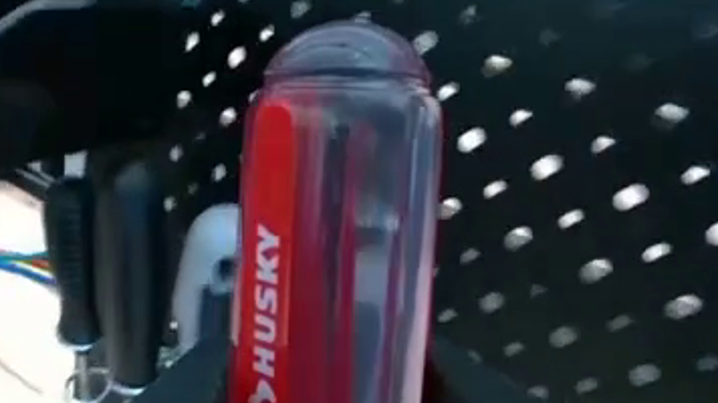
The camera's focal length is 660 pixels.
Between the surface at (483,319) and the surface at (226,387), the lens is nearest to the surface at (226,387).
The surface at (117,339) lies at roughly 26 centimeters from the camera.
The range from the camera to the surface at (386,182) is 8 centimeters.
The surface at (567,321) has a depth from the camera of 22 centimeters.
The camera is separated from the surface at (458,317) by 24 centimeters.
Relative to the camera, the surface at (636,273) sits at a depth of 21 centimeters.
